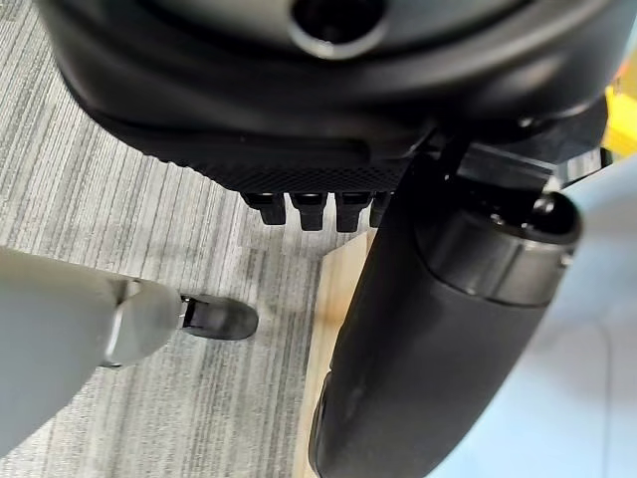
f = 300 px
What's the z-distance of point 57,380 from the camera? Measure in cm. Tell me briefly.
The distance from the camera to point 57,380 is 14 cm.
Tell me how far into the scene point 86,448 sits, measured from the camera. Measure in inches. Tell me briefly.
Point 86,448 sits 17 in from the camera.
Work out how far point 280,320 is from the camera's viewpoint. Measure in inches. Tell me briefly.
The range from the camera to point 280,320 is 21 in.
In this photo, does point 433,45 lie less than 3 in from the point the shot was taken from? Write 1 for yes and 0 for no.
1
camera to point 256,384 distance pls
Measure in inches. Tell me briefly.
Point 256,384 appears at a camera distance of 20 in.
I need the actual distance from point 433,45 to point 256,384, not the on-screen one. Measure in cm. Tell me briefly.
Taking depth into account, point 433,45 and point 256,384 are 53 cm apart.
